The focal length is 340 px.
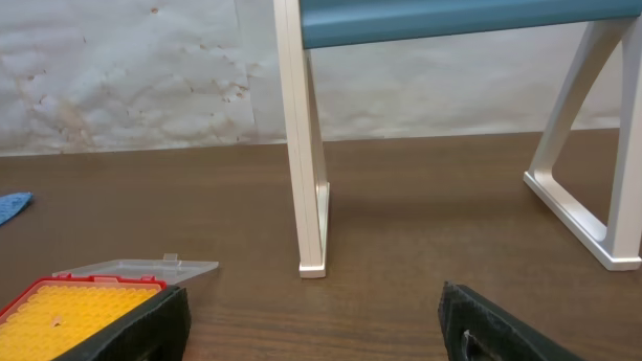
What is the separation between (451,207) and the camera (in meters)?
0.43

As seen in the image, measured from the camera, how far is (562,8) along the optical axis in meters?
0.27

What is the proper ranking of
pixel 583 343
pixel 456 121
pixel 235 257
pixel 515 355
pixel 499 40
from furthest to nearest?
pixel 456 121 → pixel 499 40 → pixel 235 257 → pixel 583 343 → pixel 515 355

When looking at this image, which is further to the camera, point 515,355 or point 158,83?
point 158,83

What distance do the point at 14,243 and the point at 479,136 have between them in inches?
28.28

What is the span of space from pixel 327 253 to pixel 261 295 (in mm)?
85

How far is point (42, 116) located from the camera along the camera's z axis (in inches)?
27.13

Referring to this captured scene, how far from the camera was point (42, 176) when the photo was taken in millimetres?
632

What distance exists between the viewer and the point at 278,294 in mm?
331

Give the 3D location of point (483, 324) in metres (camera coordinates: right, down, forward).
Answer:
(0.041, 0.036, 0.086)

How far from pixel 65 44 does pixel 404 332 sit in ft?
2.42

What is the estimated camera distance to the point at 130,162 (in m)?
0.65

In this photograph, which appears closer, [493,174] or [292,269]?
[292,269]

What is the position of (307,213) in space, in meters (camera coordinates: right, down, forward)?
(-0.013, 0.032, 0.326)

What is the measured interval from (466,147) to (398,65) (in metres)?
0.17

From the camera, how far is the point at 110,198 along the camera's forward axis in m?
0.53

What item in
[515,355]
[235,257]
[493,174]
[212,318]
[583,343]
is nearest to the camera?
[515,355]

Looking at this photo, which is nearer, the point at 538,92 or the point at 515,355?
the point at 515,355

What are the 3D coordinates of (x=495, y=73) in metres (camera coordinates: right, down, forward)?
(0.285, -0.174, 0.563)

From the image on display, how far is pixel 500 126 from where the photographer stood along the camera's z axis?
1.962 ft

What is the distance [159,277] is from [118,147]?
454mm

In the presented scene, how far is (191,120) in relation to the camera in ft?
2.16

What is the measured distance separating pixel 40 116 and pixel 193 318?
645 mm
